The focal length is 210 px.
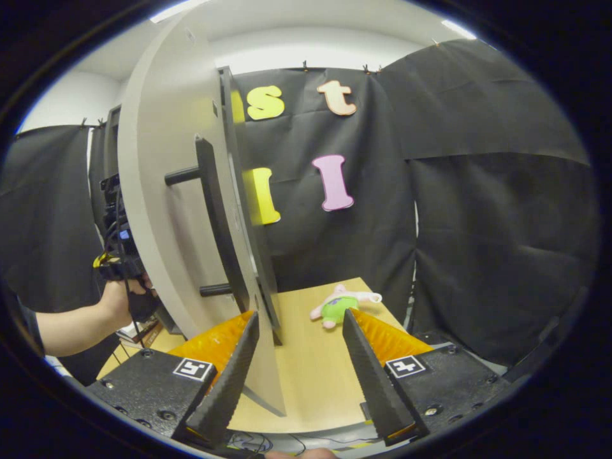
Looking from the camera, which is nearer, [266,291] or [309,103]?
[266,291]

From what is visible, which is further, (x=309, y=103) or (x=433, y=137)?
(x=309, y=103)

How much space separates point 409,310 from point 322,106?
1.497 m

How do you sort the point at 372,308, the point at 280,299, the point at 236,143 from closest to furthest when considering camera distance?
1. the point at 236,143
2. the point at 372,308
3. the point at 280,299

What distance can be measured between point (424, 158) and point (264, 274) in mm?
903

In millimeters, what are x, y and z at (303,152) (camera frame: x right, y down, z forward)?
(-9, -423, 918)

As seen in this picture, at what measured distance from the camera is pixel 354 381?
380 mm

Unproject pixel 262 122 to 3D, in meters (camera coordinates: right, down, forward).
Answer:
(-0.206, -0.611, 0.877)

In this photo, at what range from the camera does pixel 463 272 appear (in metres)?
0.738

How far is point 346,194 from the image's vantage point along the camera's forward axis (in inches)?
37.20

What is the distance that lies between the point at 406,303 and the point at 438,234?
576 mm

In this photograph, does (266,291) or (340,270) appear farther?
(340,270)

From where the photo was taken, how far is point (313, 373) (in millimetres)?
432

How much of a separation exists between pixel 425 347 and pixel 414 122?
1058 millimetres

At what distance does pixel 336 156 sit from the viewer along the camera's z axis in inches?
36.02

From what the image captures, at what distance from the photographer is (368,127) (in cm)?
89.7

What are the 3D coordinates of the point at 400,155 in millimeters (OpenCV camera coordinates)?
(492, -437, 913)

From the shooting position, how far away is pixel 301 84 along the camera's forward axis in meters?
0.852

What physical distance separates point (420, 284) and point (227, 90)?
1322 millimetres

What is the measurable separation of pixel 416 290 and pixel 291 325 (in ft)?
2.729

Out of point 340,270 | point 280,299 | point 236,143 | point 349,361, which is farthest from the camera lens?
point 340,270

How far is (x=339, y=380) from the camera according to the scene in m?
0.392

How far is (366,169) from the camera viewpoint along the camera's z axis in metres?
0.934
